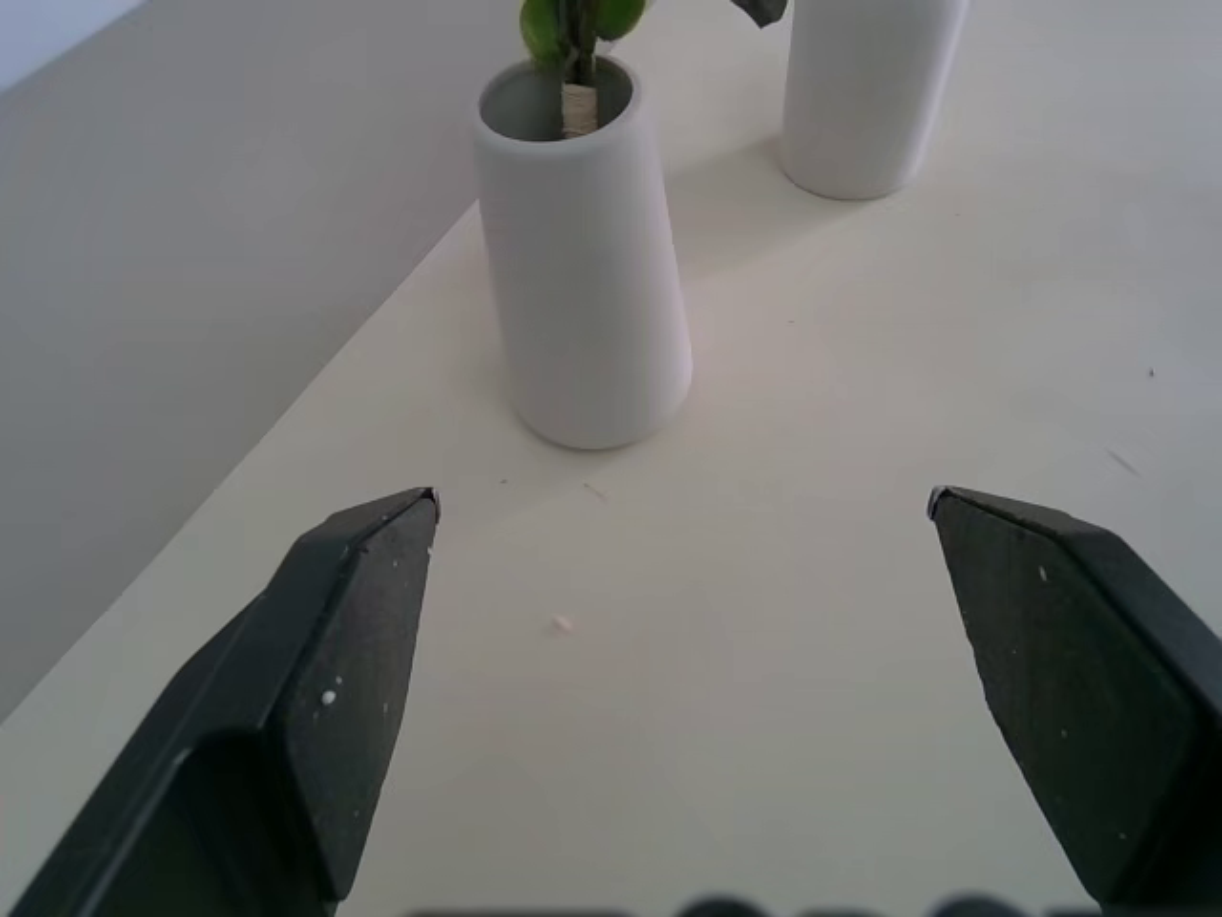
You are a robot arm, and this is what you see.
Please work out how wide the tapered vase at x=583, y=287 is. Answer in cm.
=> 6.5 centimetres
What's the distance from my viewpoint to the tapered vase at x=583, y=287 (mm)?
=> 251 millimetres
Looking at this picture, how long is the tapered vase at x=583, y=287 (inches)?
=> 5.5 inches
